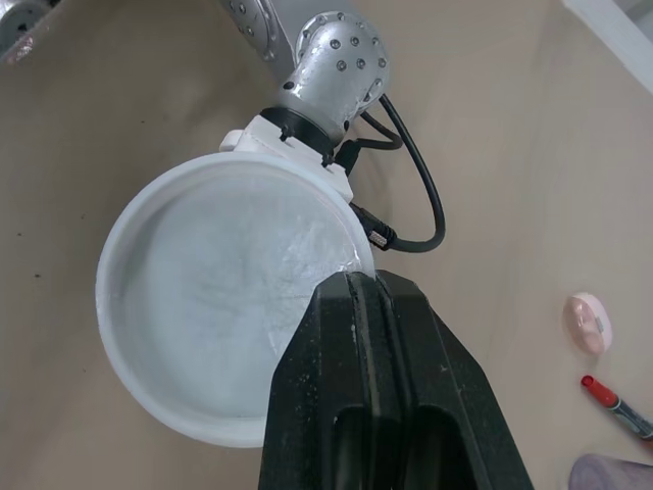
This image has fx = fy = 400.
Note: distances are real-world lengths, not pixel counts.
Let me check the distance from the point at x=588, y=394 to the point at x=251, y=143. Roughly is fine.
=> It's about 15 inches.
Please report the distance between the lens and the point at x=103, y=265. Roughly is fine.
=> 4 inches, roughly.
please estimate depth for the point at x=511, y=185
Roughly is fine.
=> Roughly 15 inches from the viewpoint.
